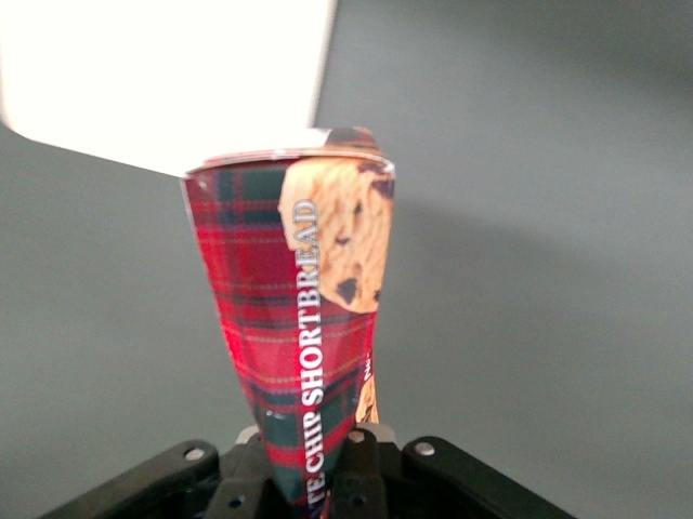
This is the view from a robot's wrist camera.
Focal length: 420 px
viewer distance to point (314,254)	3.2 in
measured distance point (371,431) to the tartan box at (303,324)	2.1 in
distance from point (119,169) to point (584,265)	19.7 in
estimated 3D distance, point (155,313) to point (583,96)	19.9 in
